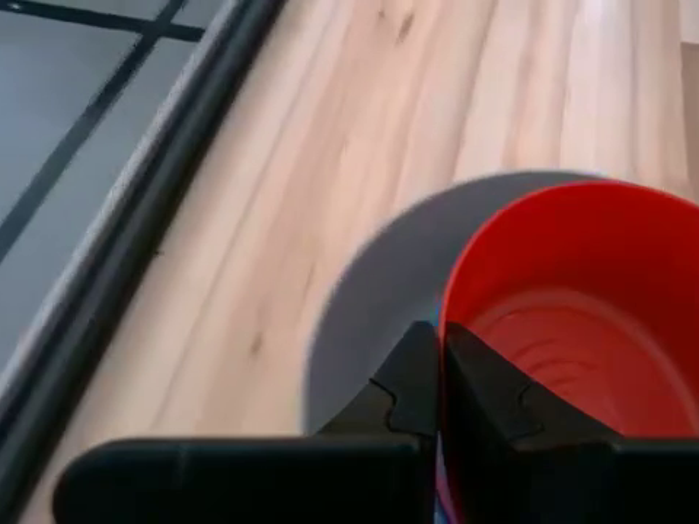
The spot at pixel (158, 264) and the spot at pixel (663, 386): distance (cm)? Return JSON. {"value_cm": 21.6}
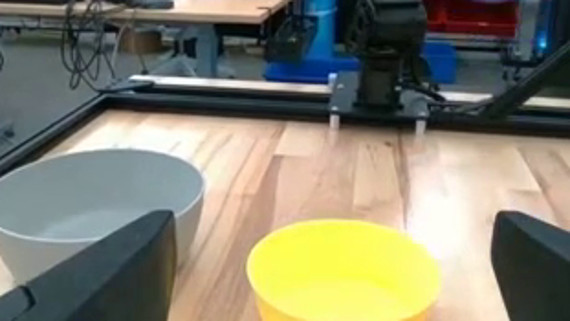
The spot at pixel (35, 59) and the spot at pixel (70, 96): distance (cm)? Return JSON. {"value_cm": 98.4}
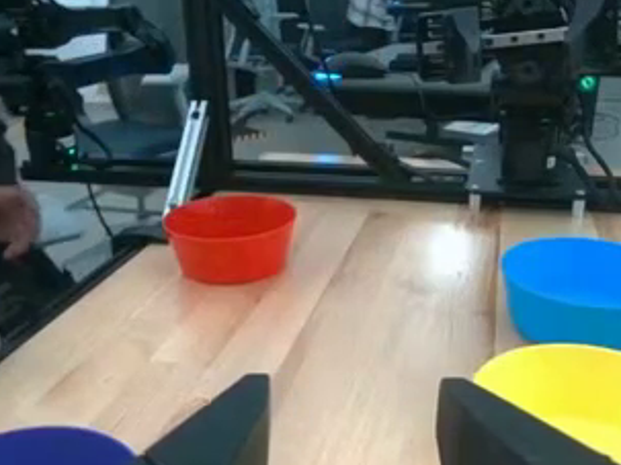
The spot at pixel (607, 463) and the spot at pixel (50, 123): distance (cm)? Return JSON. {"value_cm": 88.9}
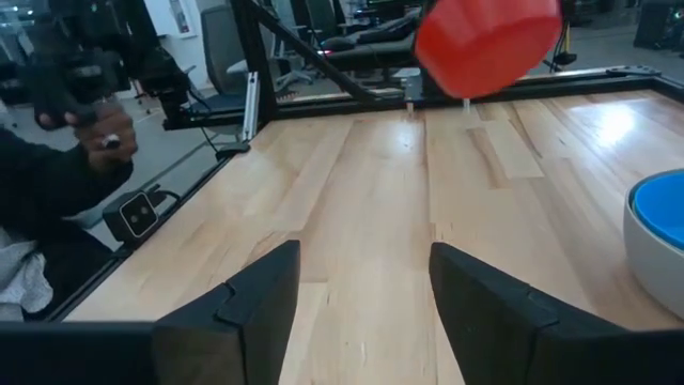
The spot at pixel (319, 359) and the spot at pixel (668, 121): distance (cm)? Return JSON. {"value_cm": 58.2}
